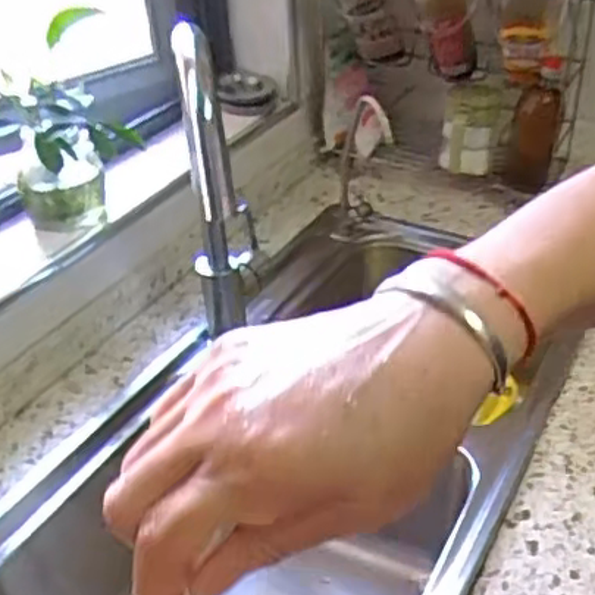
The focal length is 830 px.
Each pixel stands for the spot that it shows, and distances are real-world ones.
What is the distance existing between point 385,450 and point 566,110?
1.013 meters

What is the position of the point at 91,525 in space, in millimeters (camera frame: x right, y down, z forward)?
(-182, 206, 764)

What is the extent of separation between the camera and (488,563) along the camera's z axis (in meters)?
0.661

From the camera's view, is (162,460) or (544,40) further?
(544,40)

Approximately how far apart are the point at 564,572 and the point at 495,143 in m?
0.680

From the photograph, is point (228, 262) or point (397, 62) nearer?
point (228, 262)

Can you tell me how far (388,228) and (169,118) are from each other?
12.09 inches

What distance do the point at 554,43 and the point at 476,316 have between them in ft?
2.973

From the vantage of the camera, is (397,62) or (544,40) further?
(397,62)

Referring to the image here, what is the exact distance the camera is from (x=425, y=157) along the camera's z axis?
122.0cm

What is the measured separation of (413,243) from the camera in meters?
1.139

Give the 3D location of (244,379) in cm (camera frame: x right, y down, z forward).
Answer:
(-1.6, 2.6, 26.4)

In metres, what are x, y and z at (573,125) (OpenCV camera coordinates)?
(0.395, -0.245, 1.175)

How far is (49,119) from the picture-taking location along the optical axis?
0.864m

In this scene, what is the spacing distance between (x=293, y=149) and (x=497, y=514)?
669 mm

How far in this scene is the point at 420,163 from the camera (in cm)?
121.9

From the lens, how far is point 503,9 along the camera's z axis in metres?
1.055

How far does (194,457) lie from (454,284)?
104 millimetres

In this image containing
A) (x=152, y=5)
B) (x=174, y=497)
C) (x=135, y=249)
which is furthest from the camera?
(x=152, y=5)

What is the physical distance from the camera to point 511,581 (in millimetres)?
645

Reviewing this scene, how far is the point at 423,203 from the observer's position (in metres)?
1.181

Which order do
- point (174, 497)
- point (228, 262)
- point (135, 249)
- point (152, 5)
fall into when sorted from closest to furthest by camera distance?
point (174, 497) → point (228, 262) → point (135, 249) → point (152, 5)

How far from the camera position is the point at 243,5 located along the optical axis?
1.159 metres
